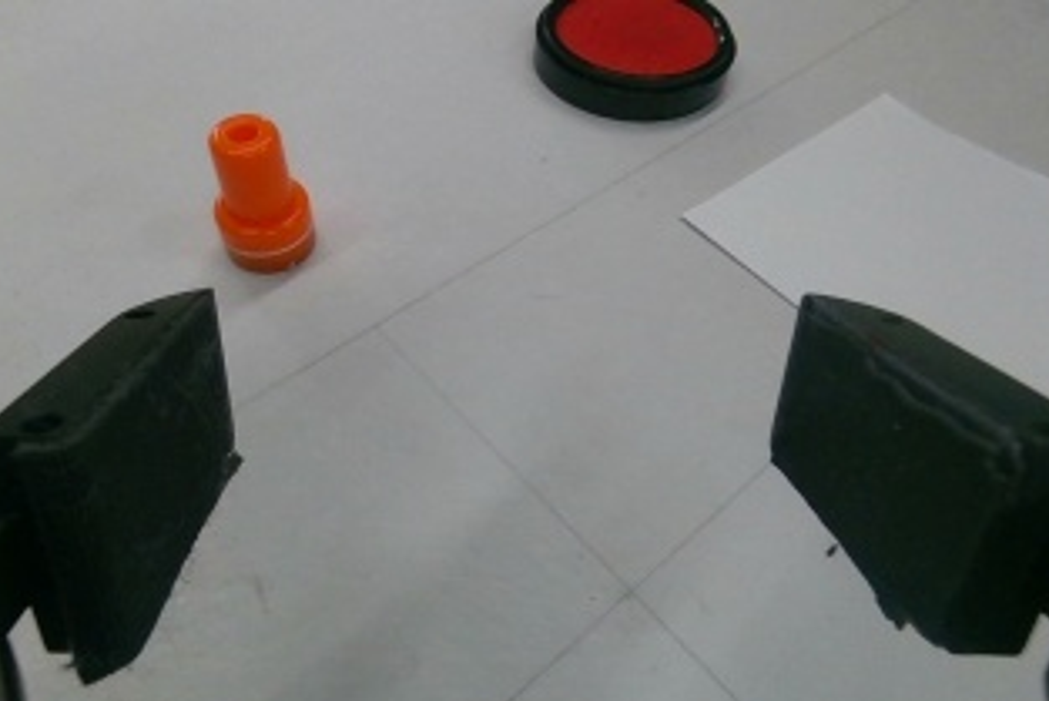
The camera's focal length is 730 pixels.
If a scanner bar swept this photo starting at its right side, which would it pass over later, the orange knob or the red disc?
Options: the orange knob | the red disc
Answer: the orange knob
As a shutter curtain closes across the frame starting from the right, which is hidden last, the orange knob or the red disc?
Options: the red disc | the orange knob
Answer: the orange knob
With y growing downward, would a filter keeping objects whose y is greater than the y of the orange knob keep the red disc?
Options: yes | no
Answer: no
